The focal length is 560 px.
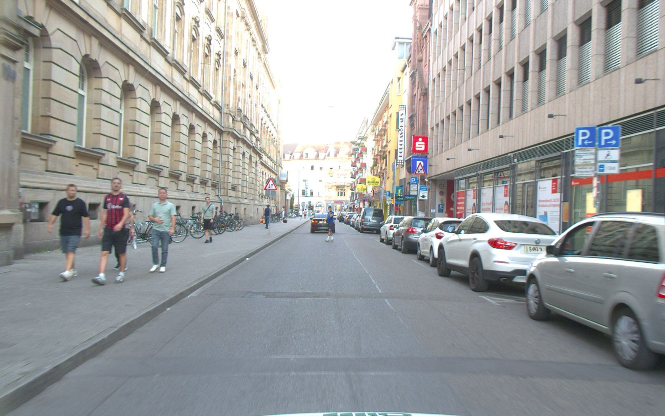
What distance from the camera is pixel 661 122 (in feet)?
44.3

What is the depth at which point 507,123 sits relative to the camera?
24496 mm

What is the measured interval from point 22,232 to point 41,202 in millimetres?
1961

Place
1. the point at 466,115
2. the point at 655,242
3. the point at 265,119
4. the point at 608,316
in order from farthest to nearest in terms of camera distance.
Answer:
the point at 265,119, the point at 466,115, the point at 608,316, the point at 655,242

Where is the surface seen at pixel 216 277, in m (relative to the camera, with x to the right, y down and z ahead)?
(-2.79, 1.61, 12.87)

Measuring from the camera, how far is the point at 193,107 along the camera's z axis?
1174 inches

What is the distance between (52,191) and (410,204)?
38313 millimetres

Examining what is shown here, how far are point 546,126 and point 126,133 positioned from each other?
1571 cm

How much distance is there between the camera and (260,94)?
58104 millimetres

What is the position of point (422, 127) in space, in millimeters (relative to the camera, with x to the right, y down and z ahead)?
(6711, -5828, 44601)

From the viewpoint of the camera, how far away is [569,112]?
18.4 m

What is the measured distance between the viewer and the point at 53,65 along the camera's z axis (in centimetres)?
1505

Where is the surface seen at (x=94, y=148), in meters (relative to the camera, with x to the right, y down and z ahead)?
(-7.93, -1.73, 18.22)

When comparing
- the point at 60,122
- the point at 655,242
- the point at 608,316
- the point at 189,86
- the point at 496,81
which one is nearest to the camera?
the point at 655,242

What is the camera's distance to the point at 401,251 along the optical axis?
24.5 m

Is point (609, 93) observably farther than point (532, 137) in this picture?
No

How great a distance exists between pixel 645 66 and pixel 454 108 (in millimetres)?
20821

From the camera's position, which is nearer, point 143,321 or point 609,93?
point 143,321

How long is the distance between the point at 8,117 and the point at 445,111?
98.0ft

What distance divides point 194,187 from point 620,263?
28.1 metres

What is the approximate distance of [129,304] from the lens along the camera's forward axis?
27.9ft

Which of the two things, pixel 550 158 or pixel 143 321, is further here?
pixel 550 158

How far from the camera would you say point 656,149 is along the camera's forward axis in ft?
44.8
